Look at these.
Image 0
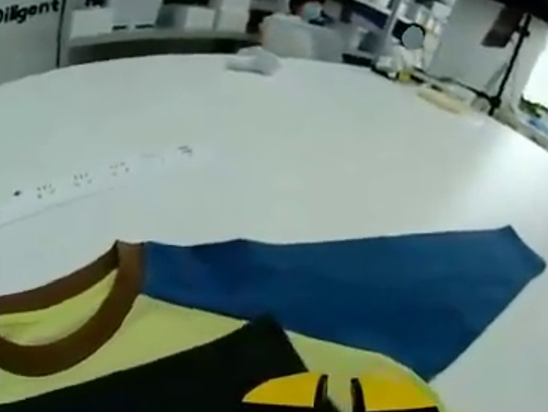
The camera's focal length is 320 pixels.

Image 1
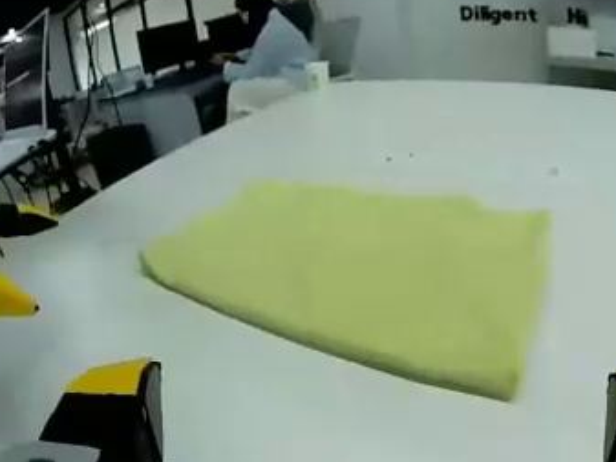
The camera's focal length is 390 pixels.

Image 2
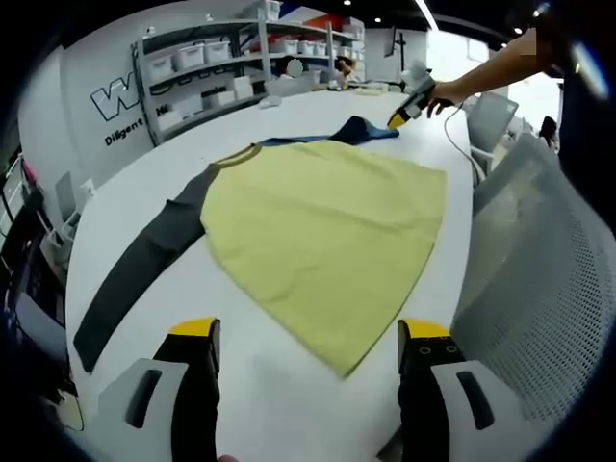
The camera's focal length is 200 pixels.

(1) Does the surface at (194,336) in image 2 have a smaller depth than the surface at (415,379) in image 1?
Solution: yes
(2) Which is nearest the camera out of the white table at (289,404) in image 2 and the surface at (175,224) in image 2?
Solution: the white table at (289,404) in image 2
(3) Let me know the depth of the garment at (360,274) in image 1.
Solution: 315 millimetres
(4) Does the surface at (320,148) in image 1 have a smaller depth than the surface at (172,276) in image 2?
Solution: no
